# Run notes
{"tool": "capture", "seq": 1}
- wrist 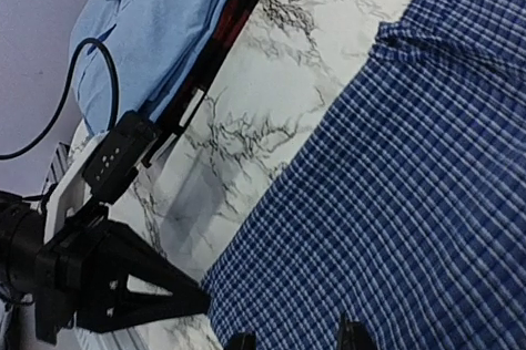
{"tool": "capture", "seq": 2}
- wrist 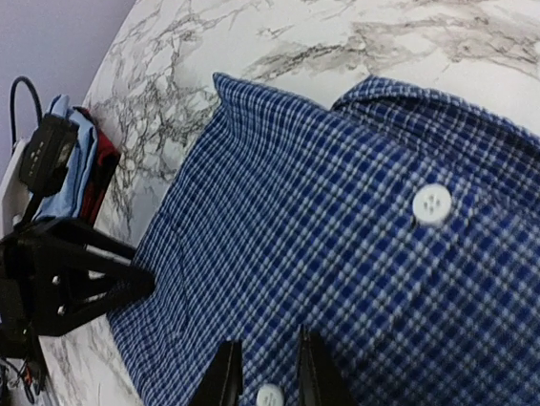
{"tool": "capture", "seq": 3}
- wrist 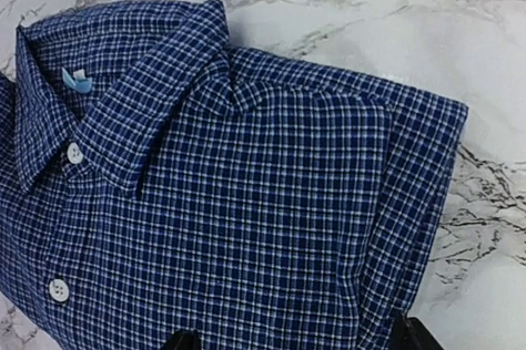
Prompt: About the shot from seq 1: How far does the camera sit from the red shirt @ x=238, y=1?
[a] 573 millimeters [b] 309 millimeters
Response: [b] 309 millimeters

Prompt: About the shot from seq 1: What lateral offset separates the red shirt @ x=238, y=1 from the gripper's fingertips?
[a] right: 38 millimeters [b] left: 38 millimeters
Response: [b] left: 38 millimeters

